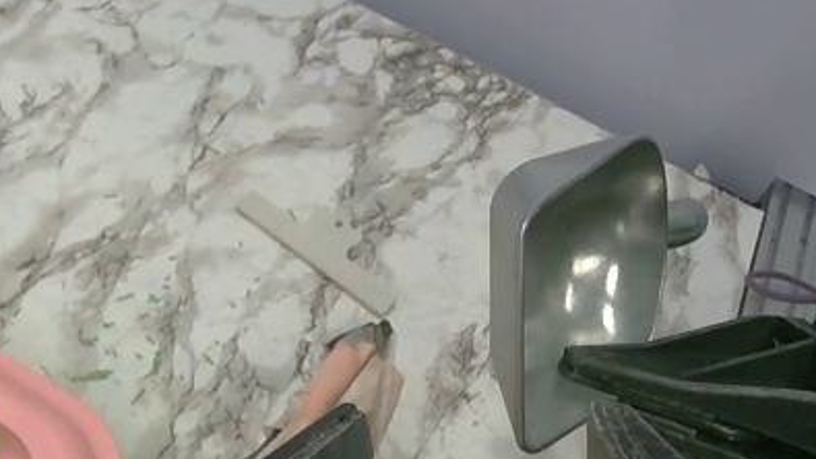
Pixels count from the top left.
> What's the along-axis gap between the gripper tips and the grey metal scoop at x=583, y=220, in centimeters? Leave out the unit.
11.3
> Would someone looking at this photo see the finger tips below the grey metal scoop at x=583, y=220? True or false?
True.
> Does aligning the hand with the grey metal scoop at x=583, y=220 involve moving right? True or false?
True.
